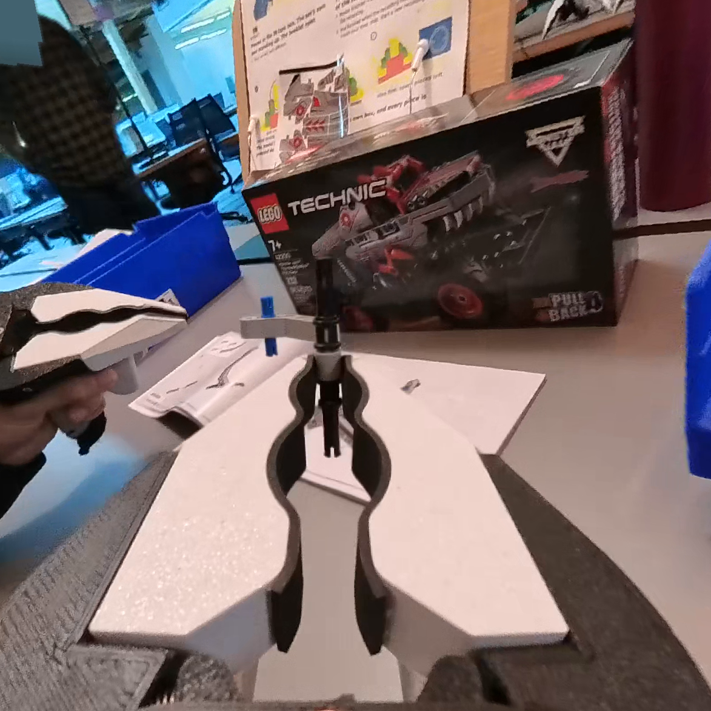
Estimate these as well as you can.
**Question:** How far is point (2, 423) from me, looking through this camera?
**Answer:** 30.3cm

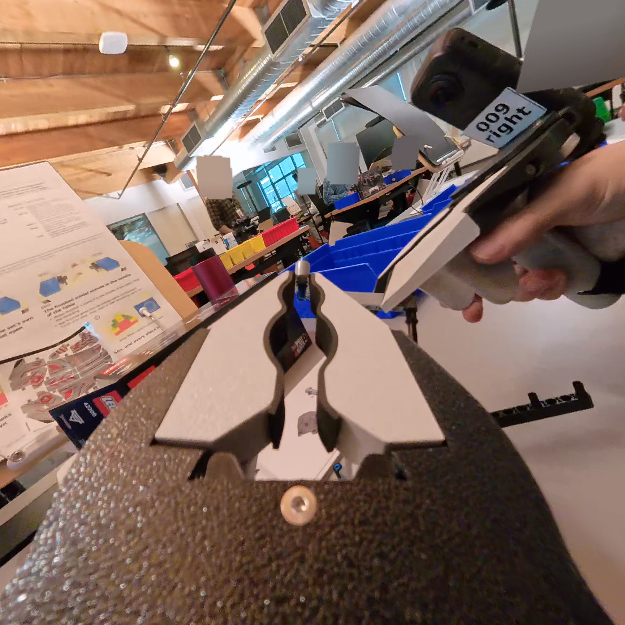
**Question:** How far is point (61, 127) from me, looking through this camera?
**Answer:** 424.2cm

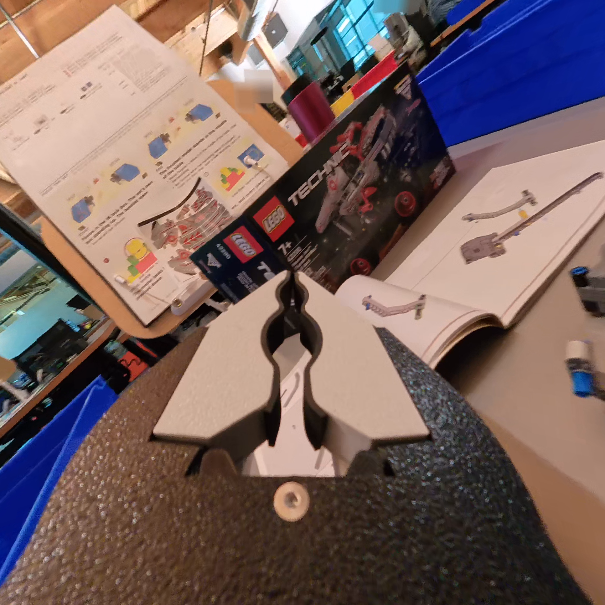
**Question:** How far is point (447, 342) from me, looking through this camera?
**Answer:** 16.0cm

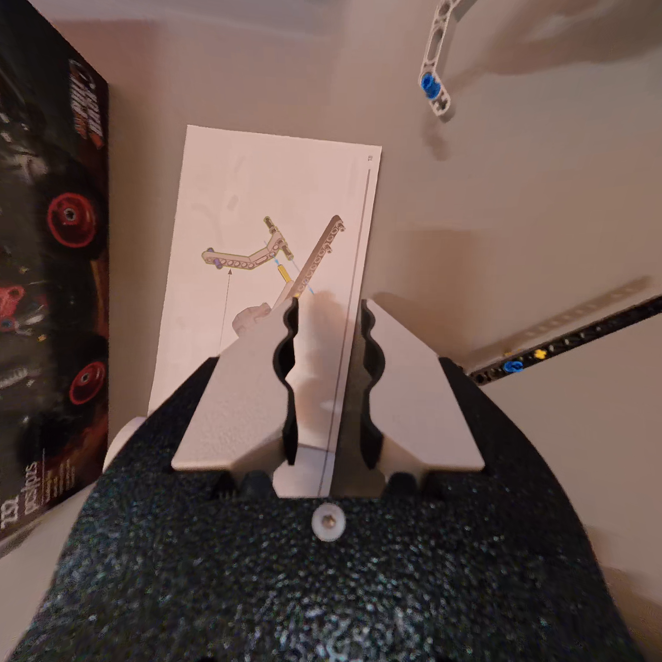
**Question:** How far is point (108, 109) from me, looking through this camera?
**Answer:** 18.5cm

